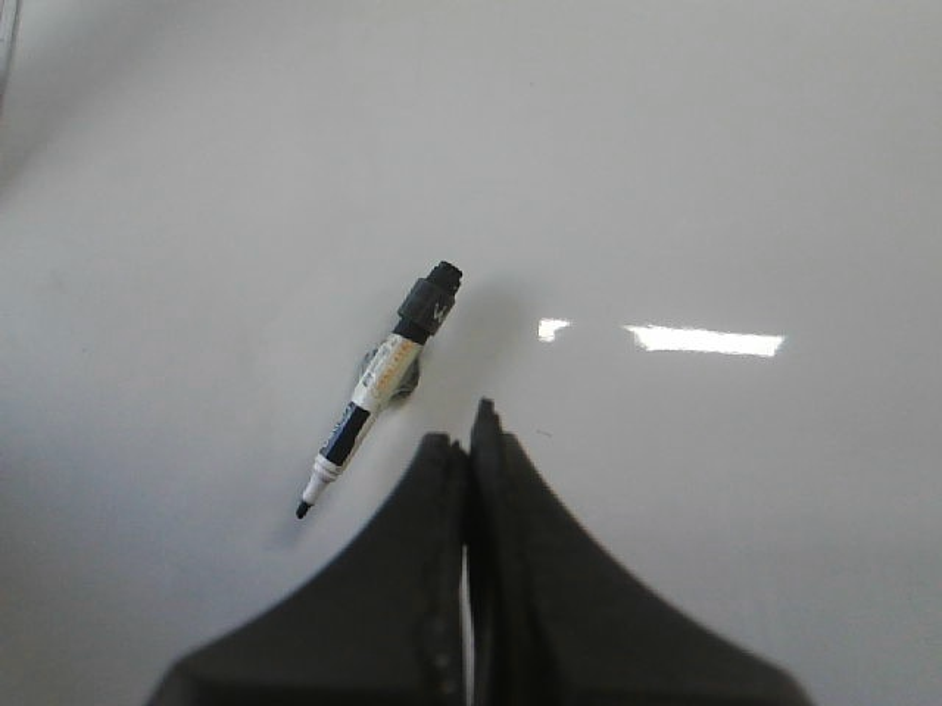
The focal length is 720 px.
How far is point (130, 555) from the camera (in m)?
0.36
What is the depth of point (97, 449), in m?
0.36
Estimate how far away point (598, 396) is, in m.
0.36
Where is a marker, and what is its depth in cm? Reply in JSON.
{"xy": [430, 300], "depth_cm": 33.9}
